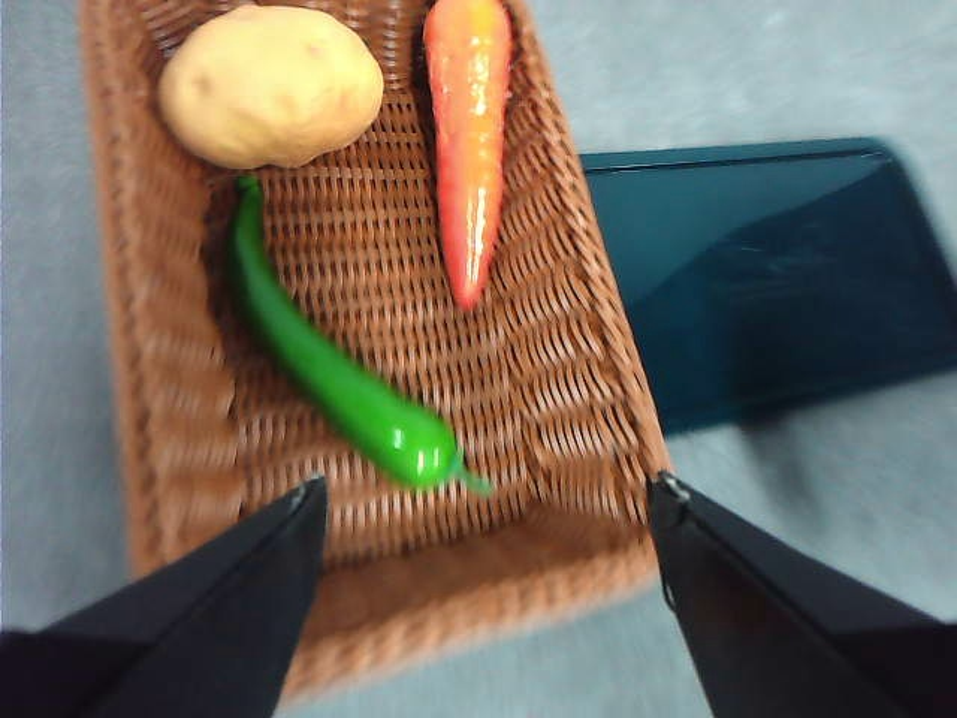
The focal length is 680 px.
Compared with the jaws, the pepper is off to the left.
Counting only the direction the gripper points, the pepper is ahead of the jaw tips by one hundred forty millimetres.
